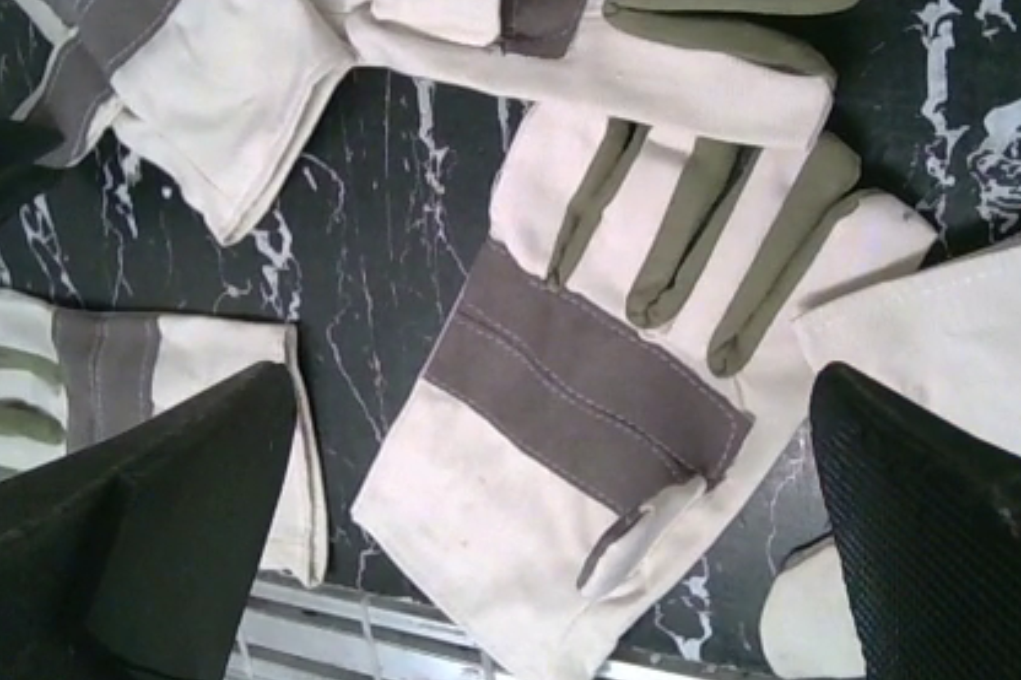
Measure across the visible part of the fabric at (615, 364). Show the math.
Physical size ≈ 13.2 cm
Edges: (477, 265), (765, 473)
Size in the image = √((765 - 477)² + (473 - 265)²) = 355 px
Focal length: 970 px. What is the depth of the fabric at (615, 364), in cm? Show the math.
Depth = focal length · physical size / size in the image = 970 · 13.2 / 355 = 36.1 cm
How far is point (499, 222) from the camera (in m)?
0.36
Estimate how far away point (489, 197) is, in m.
0.38
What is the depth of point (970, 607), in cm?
9.0
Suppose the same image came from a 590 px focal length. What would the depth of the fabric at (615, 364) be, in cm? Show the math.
Depth = focal length · physical size / size in the image = 590 · 13.2 / 355 = 21.9 cm
